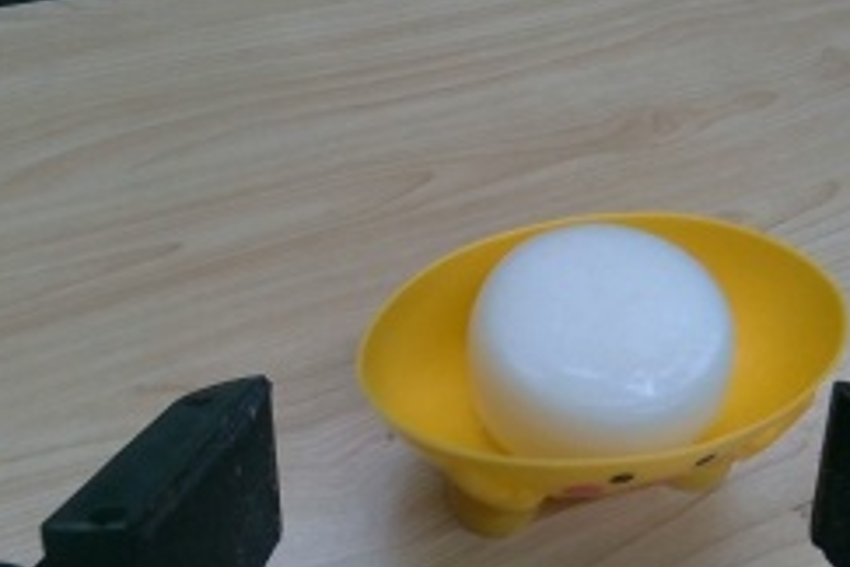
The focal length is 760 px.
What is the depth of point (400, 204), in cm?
29.0
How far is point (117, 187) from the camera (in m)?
0.29
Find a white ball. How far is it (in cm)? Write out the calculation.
Position in the image: (603, 327)
Endpoints: (470, 341), (732, 341)
Size in the image = 732 − 470 = 262 px
Actual size ≈ 6.3 cm
Distance from the camera = focal length × actual size / size in the image = 760 × 6.3 / 262 = 18.3 cm
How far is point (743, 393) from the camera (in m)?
0.20
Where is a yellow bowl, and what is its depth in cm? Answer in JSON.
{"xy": [788, 309], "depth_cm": 21.0}
